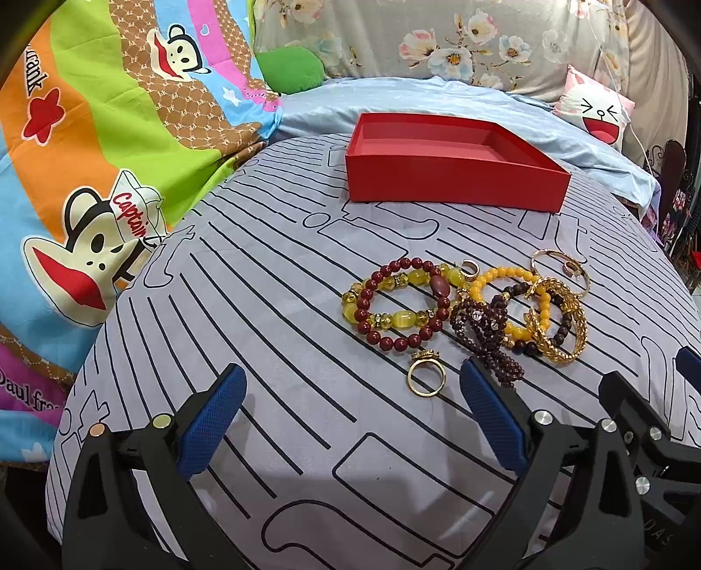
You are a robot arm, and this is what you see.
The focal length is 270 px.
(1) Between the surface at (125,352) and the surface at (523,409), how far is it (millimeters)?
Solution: 242
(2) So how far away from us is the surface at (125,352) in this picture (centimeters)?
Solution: 14.7
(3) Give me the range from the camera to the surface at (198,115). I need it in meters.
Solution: 0.377
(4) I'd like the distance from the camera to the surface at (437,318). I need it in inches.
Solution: 5.8
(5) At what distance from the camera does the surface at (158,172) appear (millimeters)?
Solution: 286
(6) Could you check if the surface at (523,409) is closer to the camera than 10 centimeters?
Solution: Yes.
